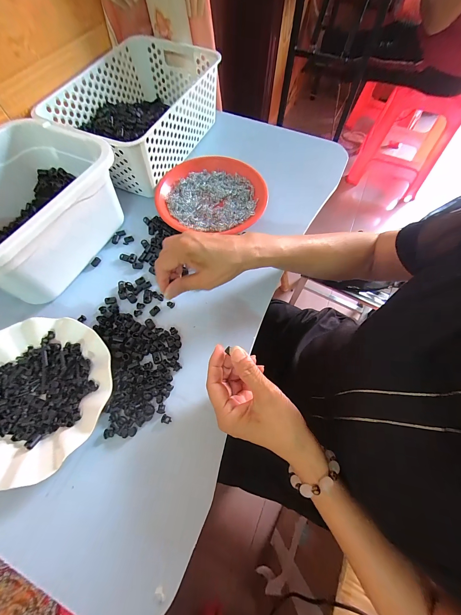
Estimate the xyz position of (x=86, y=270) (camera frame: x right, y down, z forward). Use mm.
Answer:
(-230, -59, 395)

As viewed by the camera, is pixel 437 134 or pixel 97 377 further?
pixel 437 134

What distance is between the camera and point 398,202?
138.2 centimetres

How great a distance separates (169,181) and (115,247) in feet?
0.525

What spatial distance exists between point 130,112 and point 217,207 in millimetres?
241

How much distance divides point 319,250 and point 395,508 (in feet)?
1.068

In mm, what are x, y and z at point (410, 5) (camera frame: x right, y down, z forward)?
(809, -1360, 1114)

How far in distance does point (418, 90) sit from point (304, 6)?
62.4 centimetres

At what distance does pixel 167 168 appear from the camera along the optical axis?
46.0 cm

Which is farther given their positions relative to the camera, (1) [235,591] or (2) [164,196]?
(1) [235,591]

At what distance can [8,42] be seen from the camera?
0.343 m

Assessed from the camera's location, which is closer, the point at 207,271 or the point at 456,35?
the point at 207,271

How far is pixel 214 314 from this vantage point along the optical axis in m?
0.371

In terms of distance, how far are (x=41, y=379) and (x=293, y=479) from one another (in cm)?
31.6

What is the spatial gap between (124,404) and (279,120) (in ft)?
7.631

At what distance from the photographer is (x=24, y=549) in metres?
0.237

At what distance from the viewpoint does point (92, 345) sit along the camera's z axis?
32.1 cm

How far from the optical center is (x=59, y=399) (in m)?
0.292

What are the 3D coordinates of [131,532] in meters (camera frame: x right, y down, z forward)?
(-0.101, 0.228, 0.251)

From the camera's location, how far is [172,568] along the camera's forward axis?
0.237 m

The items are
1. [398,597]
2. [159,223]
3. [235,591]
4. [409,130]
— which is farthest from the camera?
[409,130]

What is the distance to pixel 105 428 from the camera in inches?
11.35

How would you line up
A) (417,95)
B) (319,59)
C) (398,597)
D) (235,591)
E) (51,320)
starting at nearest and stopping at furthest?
(398,597), (51,320), (235,591), (417,95), (319,59)
